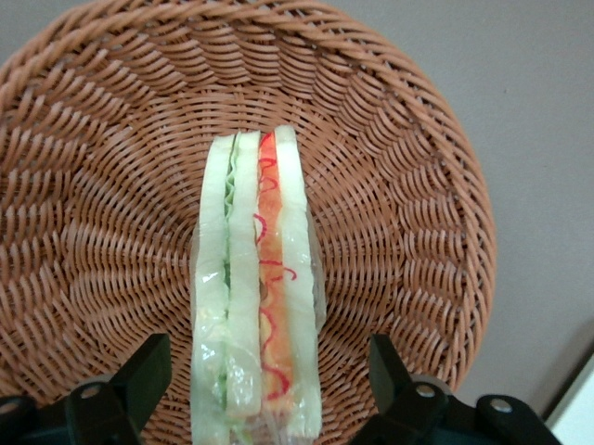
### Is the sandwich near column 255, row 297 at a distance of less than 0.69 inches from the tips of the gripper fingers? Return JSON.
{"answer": false}

